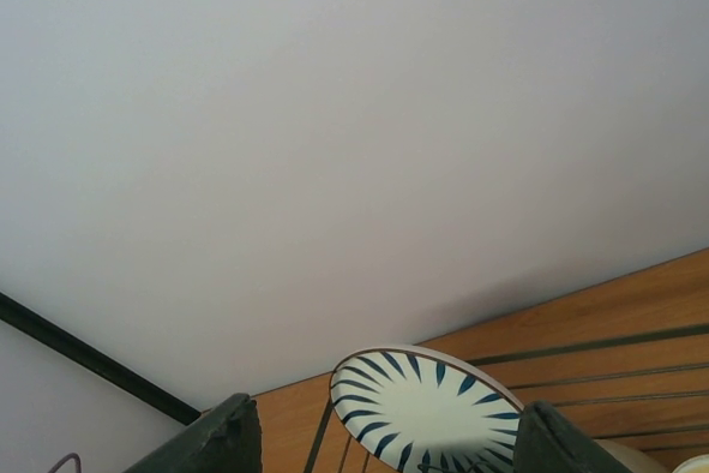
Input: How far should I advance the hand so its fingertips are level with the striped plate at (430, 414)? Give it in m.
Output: Around 0.241 meters to go.
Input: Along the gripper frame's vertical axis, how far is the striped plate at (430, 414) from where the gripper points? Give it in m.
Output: The gripper should go 0.252 meters down.
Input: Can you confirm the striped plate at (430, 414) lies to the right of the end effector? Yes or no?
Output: yes
